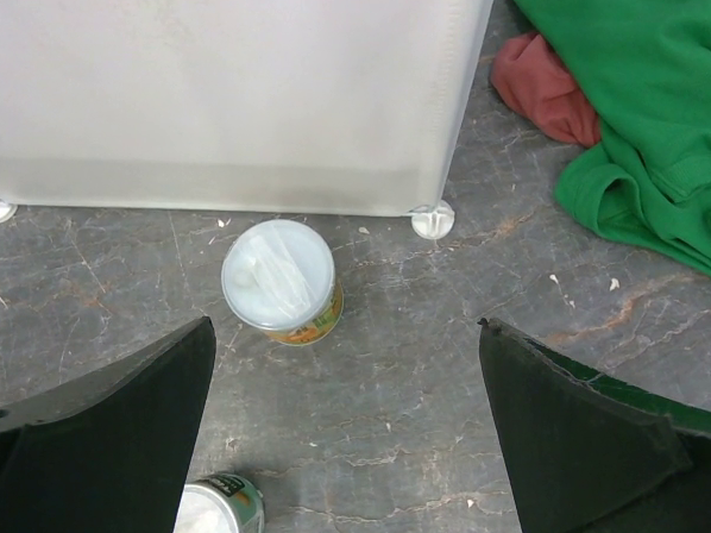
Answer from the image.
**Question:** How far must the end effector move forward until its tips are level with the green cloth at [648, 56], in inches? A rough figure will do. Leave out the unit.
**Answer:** 10

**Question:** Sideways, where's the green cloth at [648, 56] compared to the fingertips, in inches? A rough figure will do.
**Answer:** 9 to the right

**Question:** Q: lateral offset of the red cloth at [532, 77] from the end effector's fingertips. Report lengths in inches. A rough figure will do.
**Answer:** 6 to the right

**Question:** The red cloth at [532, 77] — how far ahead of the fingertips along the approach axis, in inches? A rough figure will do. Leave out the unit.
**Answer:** 11

